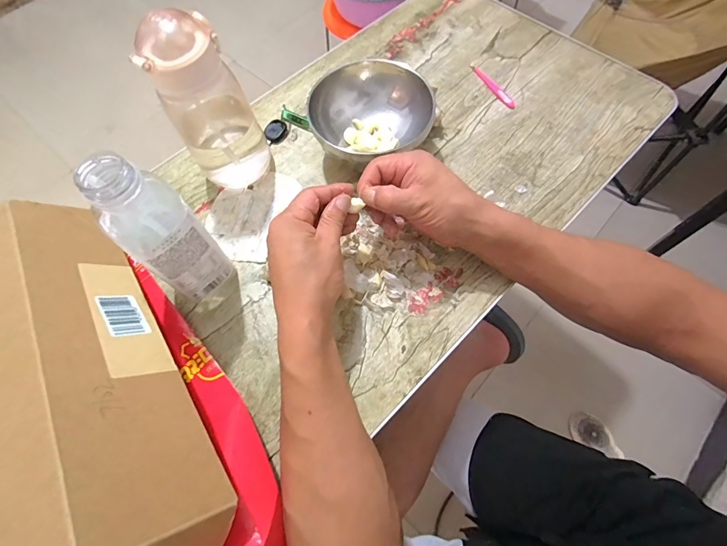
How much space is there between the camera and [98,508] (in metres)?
0.199

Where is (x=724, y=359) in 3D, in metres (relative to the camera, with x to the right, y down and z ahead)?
(0.298, 0.071, 0.312)

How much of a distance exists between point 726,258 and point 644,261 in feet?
4.202

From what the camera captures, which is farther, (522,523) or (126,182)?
(522,523)

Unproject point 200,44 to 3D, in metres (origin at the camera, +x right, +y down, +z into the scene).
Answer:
(-0.149, -0.209, 0.345)

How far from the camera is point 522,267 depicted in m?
0.372

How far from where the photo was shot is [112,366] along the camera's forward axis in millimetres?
275

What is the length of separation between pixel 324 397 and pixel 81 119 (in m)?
1.745

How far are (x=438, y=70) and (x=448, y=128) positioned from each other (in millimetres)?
113

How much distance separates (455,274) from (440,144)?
0.617 ft

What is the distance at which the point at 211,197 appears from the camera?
47.1cm

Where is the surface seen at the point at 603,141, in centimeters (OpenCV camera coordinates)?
(30.7, -16.9, 48.4)

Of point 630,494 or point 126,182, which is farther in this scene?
point 630,494

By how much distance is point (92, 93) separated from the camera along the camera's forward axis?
4.941 feet

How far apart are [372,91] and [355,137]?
58 millimetres

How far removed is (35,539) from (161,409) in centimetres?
8.9

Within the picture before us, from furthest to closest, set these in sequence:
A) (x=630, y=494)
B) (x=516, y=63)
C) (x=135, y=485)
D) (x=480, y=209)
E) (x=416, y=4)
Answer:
(x=416, y=4)
(x=516, y=63)
(x=630, y=494)
(x=480, y=209)
(x=135, y=485)

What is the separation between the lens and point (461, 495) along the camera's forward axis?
53.8 centimetres

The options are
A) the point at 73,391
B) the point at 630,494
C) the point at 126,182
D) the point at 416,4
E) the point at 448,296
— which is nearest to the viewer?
the point at 73,391

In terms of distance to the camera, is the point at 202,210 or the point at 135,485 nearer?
the point at 135,485

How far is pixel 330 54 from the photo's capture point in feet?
1.851

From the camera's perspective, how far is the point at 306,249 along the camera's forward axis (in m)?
0.315

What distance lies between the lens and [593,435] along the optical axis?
0.991 m
